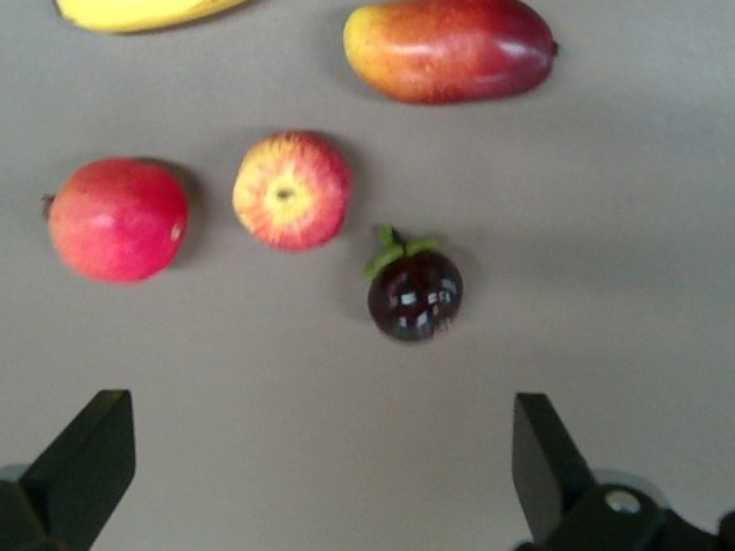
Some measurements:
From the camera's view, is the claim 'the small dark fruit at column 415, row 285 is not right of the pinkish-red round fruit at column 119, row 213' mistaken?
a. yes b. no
a

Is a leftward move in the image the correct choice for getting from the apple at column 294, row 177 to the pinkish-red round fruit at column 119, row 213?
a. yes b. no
a

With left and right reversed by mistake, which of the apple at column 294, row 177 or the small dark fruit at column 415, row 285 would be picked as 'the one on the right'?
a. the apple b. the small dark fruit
a

